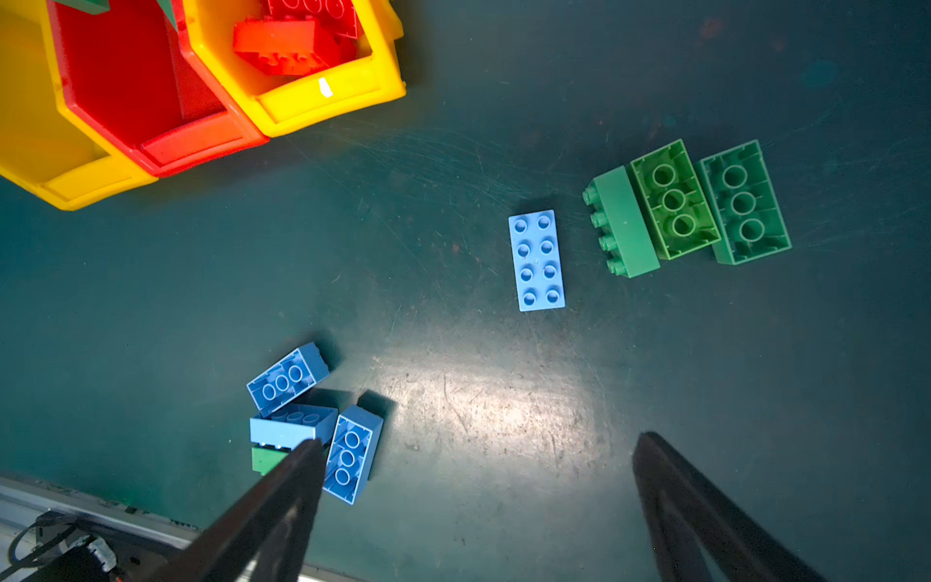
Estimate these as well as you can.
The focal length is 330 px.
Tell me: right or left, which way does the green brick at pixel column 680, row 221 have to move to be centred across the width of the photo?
Left

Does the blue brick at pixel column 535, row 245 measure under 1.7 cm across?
No

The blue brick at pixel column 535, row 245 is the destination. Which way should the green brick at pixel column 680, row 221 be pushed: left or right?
Left

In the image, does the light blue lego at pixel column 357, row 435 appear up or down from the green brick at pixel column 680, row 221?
Down

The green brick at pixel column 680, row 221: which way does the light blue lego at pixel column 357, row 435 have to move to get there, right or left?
Right

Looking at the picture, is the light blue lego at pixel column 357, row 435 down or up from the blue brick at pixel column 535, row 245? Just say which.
Down

